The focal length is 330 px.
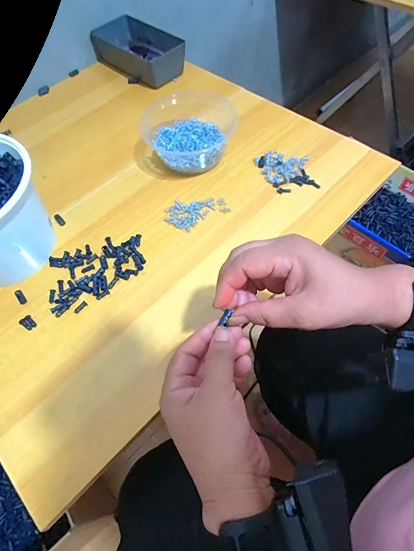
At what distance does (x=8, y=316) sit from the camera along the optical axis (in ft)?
1.263

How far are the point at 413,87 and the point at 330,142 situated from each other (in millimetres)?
912

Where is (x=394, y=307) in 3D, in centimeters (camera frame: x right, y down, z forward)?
(13.8, 2.4, 24.4)

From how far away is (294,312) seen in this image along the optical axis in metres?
0.241

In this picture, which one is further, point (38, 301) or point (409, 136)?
point (409, 136)

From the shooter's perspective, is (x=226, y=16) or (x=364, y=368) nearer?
(x=364, y=368)

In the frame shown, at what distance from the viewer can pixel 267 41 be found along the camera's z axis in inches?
38.99

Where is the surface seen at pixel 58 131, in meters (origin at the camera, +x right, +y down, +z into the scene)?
(-0.251, -0.244, 0.559)

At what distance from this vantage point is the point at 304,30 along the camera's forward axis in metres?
0.969

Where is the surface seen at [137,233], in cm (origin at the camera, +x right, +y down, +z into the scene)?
(-9.1, -5.5, 43.5)

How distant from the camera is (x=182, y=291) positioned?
1.285ft

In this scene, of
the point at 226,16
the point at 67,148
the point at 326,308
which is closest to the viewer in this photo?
the point at 326,308

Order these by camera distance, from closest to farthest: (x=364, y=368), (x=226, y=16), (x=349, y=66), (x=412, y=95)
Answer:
1. (x=364, y=368)
2. (x=226, y=16)
3. (x=349, y=66)
4. (x=412, y=95)

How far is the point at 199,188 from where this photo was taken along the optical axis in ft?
1.562

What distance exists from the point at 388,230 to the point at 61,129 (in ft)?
2.741

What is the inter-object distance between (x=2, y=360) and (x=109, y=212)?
0.222m

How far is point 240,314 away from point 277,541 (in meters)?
0.144

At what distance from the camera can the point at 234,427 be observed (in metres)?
0.217

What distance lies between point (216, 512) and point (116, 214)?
36.5 centimetres

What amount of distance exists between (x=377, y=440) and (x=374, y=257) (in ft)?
1.902

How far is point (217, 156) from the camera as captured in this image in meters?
0.468

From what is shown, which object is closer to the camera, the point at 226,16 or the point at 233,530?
the point at 233,530

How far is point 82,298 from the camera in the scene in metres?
0.393
